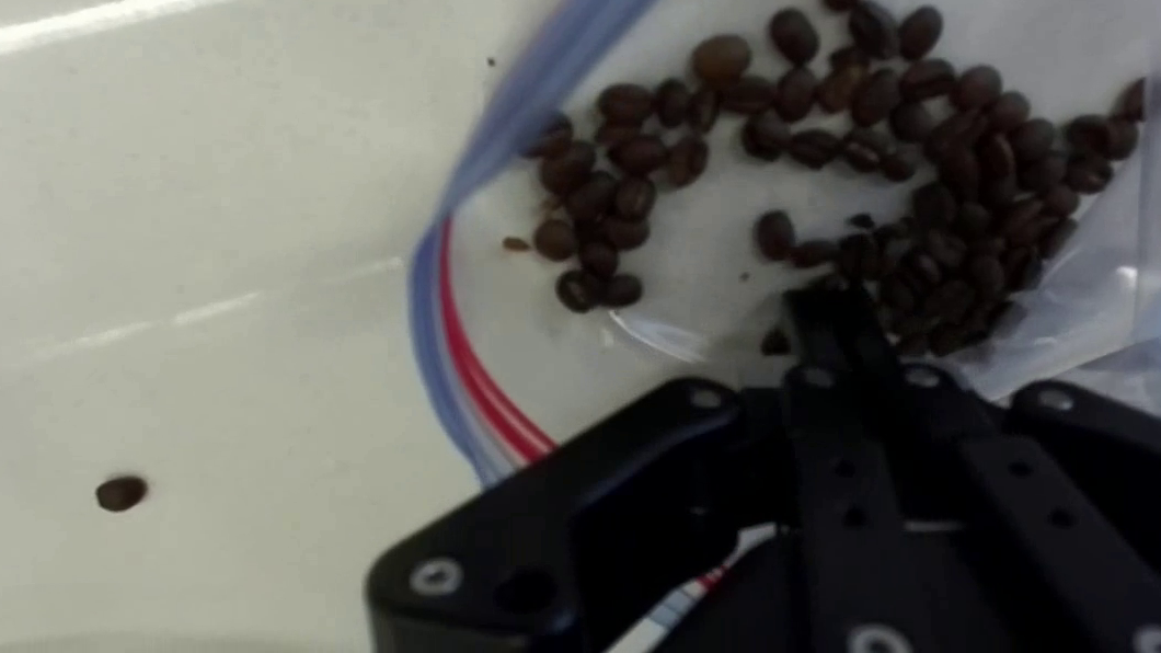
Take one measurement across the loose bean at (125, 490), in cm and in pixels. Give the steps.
True size ≈ 1.1 cm
Edges: (97, 504), (146, 480)
Size in the image = √((146 - 97)² + (504 - 480)²) = 55 px
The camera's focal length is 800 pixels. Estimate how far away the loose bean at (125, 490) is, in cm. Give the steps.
Distance from the camera = focal length × true size / size in the image = 800 × 1.1 / 55 = 16.0 cm
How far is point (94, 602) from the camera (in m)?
0.179
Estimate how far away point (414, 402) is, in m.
0.170
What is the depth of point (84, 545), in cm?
17.1
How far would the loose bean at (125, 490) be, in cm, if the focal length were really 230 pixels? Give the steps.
Distance from the camera = focal length × true size / size in the image = 230 × 1.1 / 55 = 4.6 cm
